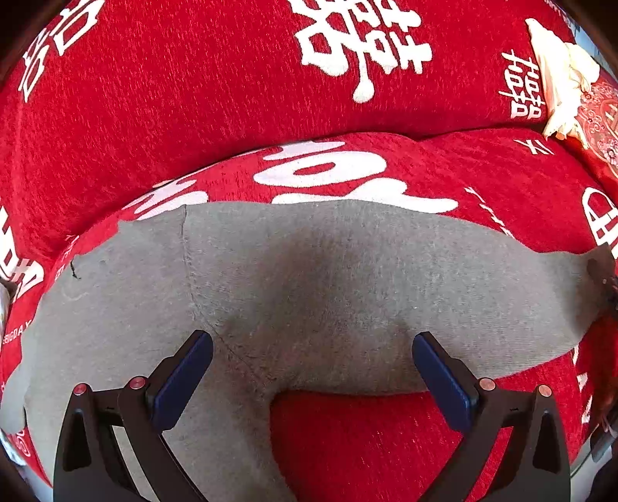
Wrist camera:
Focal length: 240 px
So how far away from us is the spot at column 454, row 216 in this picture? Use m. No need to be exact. roughly 0.18 m
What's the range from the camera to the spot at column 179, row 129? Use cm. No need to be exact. roughly 21 cm
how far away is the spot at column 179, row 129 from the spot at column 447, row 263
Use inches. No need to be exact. roughly 12 in
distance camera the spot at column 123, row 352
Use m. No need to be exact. roughly 0.14 m
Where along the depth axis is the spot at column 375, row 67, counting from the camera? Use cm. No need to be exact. roughly 20 cm
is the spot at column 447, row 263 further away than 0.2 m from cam no
